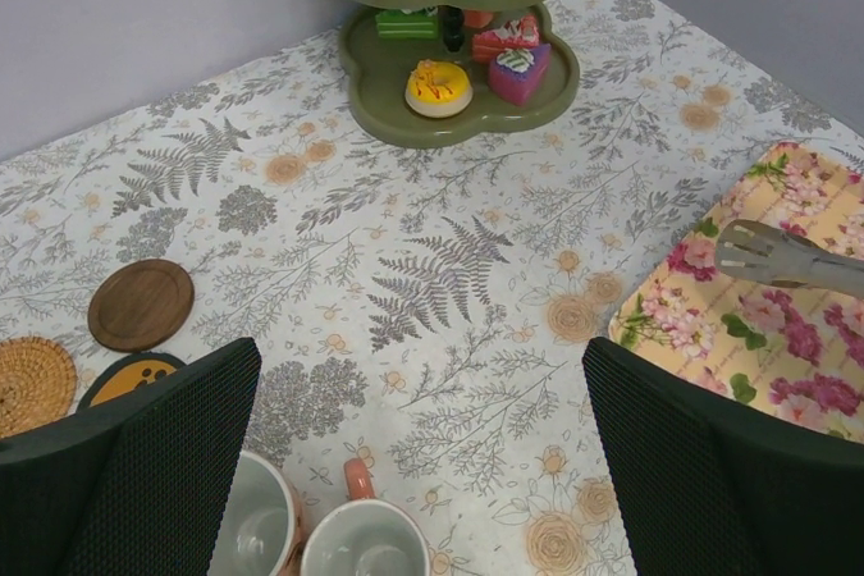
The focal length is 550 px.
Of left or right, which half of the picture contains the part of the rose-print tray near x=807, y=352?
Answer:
right
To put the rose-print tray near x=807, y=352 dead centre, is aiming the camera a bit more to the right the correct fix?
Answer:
yes
